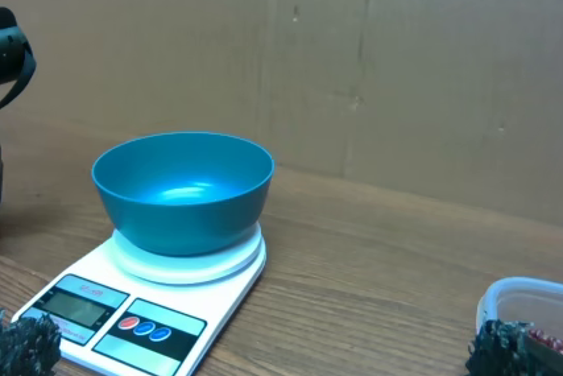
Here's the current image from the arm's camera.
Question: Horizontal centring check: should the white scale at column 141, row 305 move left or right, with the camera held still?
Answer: right

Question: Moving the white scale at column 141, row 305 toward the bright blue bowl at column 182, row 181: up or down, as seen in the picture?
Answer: up

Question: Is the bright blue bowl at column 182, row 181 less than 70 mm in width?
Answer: no

